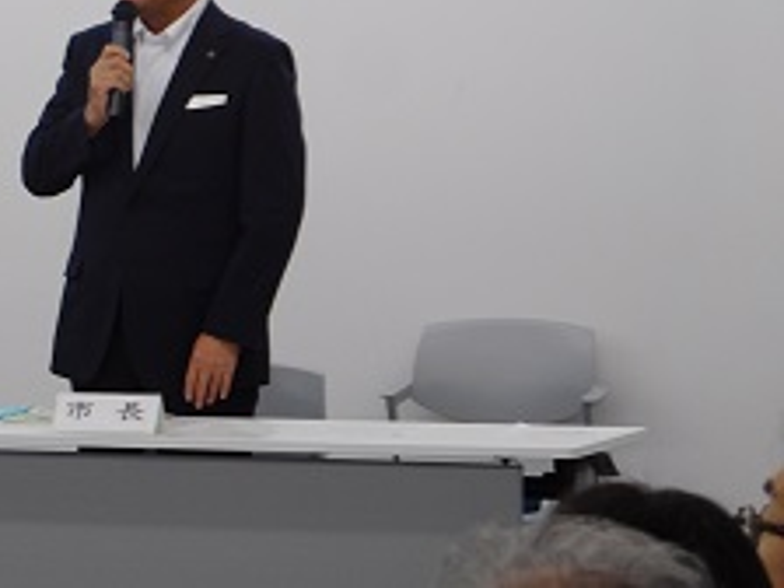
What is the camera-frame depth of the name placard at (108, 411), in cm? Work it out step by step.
Opposite edges: (53, 411), (163, 414)
Physical size across the line of sight: about 20.7 cm
Size in the image = sqrt((163 - 53)^2 + (414 - 411)^2) = 110 px
Focal length: about 8150 px
Depth = focal length * physical size / size in the image = 8150 * 20.7 / 110 = 1533.7 cm
